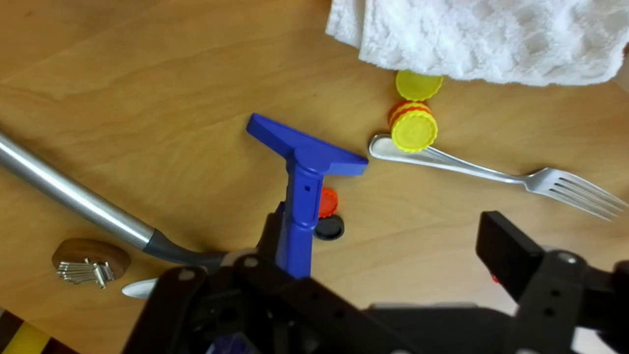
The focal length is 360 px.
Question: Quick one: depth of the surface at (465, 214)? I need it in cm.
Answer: 34.4 centimeters

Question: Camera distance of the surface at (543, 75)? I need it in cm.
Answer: 22.9 centimeters

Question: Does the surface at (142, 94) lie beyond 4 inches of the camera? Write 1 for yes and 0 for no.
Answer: 1

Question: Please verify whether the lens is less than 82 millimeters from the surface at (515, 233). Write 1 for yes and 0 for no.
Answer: 0

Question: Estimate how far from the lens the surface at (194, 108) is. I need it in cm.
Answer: 27.3 centimeters

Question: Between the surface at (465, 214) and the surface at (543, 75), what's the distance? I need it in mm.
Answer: 153 millimeters

